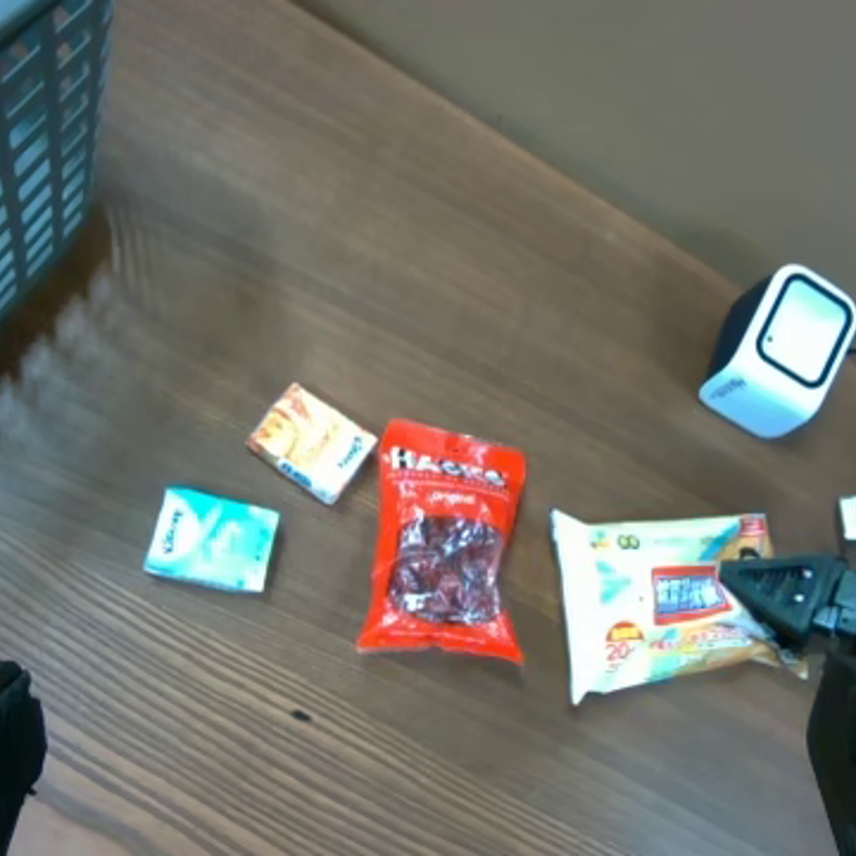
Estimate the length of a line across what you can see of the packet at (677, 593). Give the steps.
Real span: about 11.4 cm
Edges: (669, 520), (687, 674)
Span in the image = sqrt((687 - 669)^2 + (674 - 520)^2) = 155 px
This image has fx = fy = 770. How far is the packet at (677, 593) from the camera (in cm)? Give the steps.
Depth = focal length * real span / span in the image = 770 * 11.4 / 155 = 56.6 cm
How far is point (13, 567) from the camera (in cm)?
46.9
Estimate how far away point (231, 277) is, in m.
0.579
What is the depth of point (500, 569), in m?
0.568
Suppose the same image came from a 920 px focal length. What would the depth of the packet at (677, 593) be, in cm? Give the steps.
Depth = focal length * real span / span in the image = 920 * 11.4 / 155 = 67.7 cm
